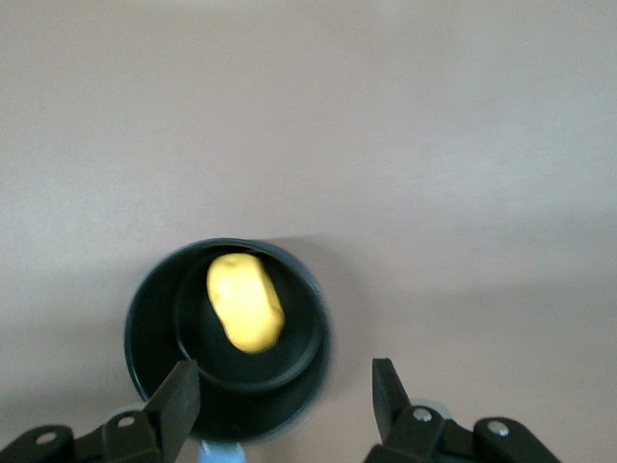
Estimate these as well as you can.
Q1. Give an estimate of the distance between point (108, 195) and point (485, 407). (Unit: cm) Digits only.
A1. 43.8

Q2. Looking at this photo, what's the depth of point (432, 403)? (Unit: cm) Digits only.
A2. 37.9

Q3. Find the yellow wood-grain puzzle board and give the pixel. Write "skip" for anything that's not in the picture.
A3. skip

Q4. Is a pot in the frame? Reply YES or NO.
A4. YES

